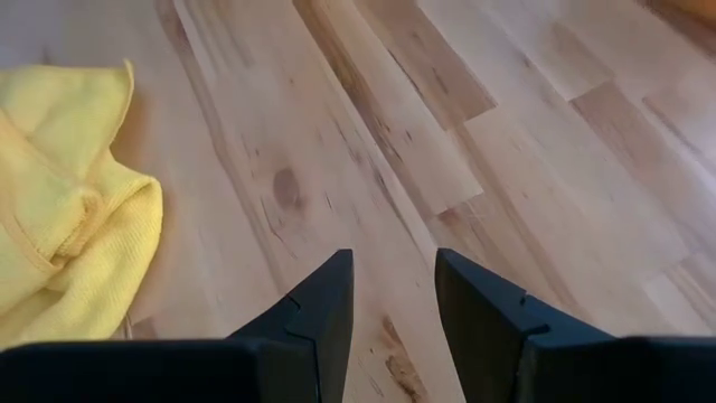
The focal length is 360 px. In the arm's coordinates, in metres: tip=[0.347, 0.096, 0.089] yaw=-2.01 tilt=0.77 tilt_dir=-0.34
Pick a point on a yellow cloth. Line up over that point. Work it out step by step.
Yellow cloth: at (81, 206)
Where the gripper would land: (399, 308)
Error right in the image ≈ -0.172 m
Error up in the image ≈ 0.049 m
Image right, in the arm's axes = (cos(yaw), sin(yaw)) = (cos(-2.01), sin(-2.01)) = (-0.425, -0.905)
Image up, in the arm's axes = (-sin(yaw), cos(yaw)) = (0.905, -0.425)
Move = error right × image right + error up × image up = -0.172 × (-0.425, -0.905) + 0.049 × (0.905, -0.425) = (0.117, 0.135) m
Target = tip + move = (0.347, 0.096) + (0.117, 0.135) = (0.464, 0.231) m
Distance to move = √(0.117² + 0.135²) = 0.179 m
Lined up already (within 0.02 m)? 0.179 ≥ 0.02, so no
